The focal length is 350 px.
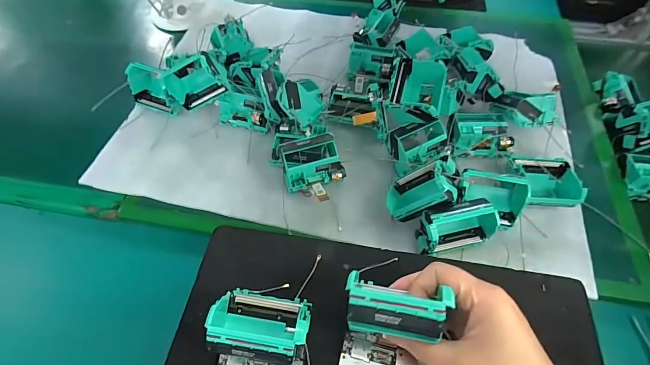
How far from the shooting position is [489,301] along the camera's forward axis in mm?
224

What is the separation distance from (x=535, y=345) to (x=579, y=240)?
0.222m

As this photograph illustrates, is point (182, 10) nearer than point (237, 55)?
No

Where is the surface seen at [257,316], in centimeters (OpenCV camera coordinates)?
(-5.5, 10.9, 28.2)

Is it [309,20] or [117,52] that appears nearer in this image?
[309,20]

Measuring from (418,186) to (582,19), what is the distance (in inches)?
20.12

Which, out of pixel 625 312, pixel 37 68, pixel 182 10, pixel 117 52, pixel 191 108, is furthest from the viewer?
pixel 117 52

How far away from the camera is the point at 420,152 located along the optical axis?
15.74 inches

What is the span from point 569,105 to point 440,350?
0.430 m

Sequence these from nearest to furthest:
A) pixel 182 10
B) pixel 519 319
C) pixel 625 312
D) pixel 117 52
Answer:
1. pixel 519 319
2. pixel 625 312
3. pixel 182 10
4. pixel 117 52

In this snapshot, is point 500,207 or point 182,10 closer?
point 500,207

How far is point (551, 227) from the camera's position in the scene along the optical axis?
0.391 metres

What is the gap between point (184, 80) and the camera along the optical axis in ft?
1.514

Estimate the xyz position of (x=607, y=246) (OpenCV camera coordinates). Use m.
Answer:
(0.314, 0.071, 0.386)

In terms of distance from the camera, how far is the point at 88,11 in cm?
83.7

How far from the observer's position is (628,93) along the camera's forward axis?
0.476 meters

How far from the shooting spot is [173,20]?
0.587 meters

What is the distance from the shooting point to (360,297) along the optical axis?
22.8 centimetres

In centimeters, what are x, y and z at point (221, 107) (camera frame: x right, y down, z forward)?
(-13.7, -10.0, 45.9)

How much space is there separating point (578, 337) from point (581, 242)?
133mm

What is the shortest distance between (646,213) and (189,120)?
59.2 centimetres

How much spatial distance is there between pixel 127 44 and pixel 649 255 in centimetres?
114.1

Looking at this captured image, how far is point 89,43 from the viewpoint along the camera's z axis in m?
0.869
